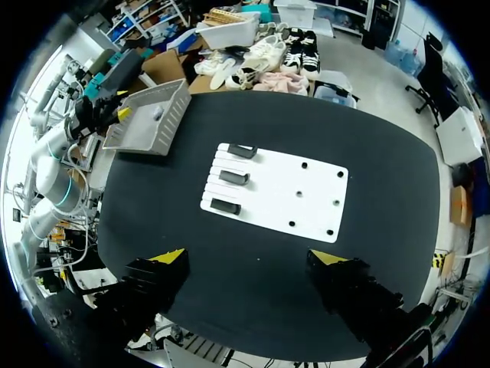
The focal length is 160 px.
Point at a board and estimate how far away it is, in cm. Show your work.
Position in the image: (276, 192)
Endpoints: (267, 228), (285, 153)
Size in pixels = √((285 - 267)² + (228 - 153)²) = 77 px
Actual size ≈ 16.0 cm
Distance from the camera = focal length × actual size / size in pixels = 160 × 16.0 / 77 = 33.2 cm
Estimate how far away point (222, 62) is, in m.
0.707
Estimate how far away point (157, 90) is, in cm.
41.5
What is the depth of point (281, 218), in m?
0.311
